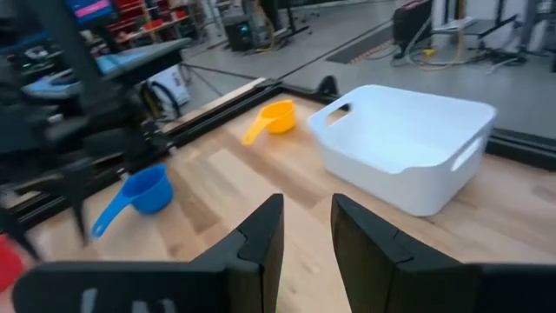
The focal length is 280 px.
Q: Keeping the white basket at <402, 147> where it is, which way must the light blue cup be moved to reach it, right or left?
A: right
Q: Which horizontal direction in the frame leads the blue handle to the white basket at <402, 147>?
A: right
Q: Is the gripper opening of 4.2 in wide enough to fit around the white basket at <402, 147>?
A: Nope.
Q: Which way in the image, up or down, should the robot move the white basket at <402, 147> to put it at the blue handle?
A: down
